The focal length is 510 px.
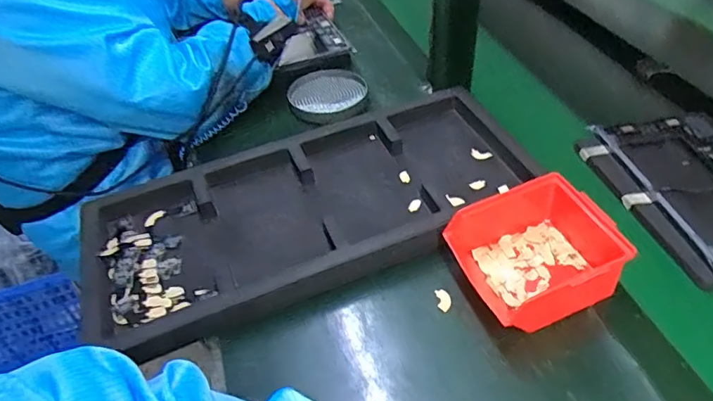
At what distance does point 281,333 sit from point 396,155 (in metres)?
0.259

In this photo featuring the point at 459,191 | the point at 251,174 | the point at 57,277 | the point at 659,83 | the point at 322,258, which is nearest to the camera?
the point at 322,258

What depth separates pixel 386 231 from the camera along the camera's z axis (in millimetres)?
519

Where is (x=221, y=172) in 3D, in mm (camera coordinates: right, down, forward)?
(-163, -35, 639)

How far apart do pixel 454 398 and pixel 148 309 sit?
0.994 feet

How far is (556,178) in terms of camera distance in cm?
49.5

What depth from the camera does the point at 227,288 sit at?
0.504 metres

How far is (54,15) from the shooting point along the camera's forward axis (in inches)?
23.58

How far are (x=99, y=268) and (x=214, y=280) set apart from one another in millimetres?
124

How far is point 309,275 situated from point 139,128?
37.5 cm

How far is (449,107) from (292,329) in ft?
1.150

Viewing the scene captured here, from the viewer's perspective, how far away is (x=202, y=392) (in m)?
0.363

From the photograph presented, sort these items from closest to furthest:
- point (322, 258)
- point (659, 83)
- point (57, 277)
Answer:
1. point (322, 258)
2. point (659, 83)
3. point (57, 277)

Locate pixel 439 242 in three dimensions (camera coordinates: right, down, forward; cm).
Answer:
(8.5, 4.3, 51.3)

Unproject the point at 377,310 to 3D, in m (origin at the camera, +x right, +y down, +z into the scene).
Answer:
(0.021, 0.107, 0.492)

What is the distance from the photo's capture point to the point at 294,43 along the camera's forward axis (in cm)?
83.8

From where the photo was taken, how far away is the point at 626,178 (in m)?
0.582

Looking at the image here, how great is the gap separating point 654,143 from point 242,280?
20.63 inches

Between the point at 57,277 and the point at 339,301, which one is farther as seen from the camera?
the point at 57,277

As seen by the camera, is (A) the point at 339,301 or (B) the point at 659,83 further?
(B) the point at 659,83

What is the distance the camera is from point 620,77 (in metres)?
0.797

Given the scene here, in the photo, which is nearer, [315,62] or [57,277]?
[315,62]

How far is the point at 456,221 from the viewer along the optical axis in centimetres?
49.4
